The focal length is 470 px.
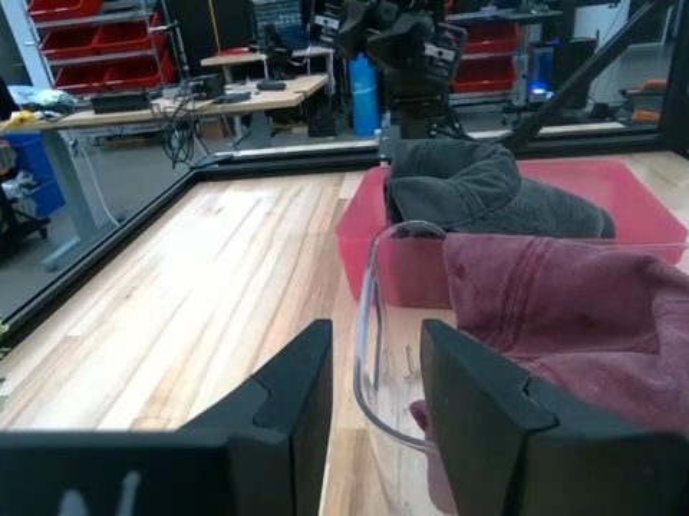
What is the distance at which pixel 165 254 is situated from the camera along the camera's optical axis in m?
0.54

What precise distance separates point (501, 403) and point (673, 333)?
17.0 cm

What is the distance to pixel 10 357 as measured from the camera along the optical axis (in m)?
0.38

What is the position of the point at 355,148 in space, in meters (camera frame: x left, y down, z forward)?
(-0.018, -0.189, 0.805)

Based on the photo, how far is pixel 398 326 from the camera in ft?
1.21

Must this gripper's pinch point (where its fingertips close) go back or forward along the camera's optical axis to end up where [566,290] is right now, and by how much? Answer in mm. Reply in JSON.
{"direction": "forward", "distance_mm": 128}

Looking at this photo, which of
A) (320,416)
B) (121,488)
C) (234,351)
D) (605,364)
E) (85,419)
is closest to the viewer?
(121,488)

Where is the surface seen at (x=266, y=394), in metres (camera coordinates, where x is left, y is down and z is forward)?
(0.012, 0.020, 0.068)

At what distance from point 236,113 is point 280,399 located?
82.72 inches

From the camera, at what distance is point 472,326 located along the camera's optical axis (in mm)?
261

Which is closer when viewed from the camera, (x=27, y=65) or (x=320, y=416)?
(x=320, y=416)

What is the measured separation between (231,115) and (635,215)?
1.88 m

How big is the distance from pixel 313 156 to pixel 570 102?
0.41 meters

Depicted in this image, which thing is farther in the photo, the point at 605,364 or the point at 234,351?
the point at 234,351

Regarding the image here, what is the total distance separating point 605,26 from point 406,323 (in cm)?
406.4

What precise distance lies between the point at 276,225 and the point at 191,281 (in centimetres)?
14.9

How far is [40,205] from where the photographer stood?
9.957ft

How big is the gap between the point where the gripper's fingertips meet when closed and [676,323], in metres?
0.16

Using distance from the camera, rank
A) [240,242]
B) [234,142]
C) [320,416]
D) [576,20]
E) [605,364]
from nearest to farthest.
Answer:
[320,416] → [605,364] → [240,242] → [234,142] → [576,20]

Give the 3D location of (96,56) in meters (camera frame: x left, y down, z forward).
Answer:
(2.297, -1.870, 4.248)

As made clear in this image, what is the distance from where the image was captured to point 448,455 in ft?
0.28

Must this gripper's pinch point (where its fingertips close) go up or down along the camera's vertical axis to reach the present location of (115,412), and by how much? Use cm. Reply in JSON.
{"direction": "down", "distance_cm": 8.7}

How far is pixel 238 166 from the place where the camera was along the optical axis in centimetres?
78.5

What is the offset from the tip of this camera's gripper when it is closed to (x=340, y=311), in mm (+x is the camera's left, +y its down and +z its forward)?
(12, 27, 295)

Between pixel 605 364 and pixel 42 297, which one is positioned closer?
pixel 605 364

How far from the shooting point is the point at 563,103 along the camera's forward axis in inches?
27.52

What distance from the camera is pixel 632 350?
8.08 inches
